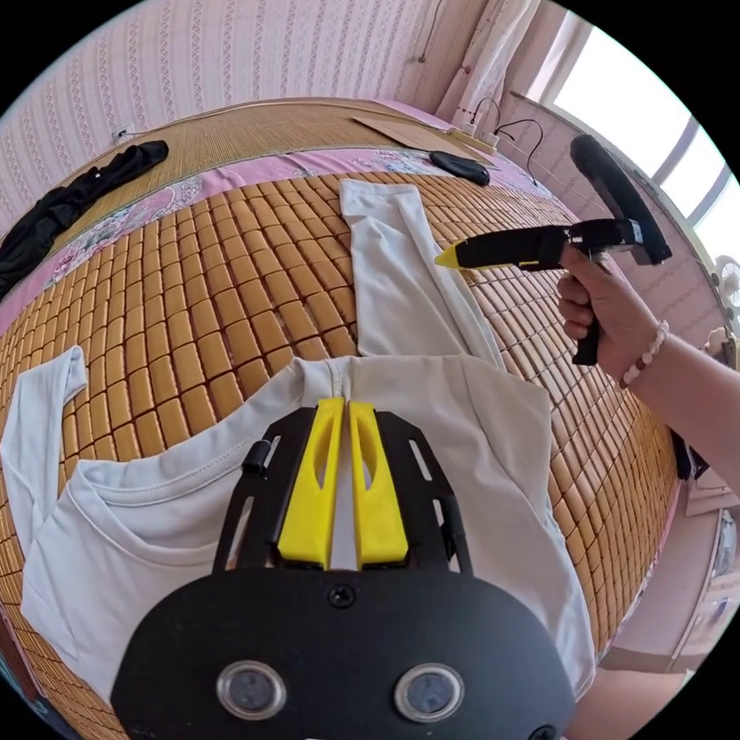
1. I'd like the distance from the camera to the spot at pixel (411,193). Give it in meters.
0.370 meters
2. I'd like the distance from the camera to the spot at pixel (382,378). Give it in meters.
0.204 meters
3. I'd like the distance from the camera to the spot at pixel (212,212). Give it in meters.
0.269 meters
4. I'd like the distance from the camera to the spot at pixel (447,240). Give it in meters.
0.338 meters
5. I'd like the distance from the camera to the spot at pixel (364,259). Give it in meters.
0.269 meters
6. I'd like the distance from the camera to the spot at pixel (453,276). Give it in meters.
0.295 meters
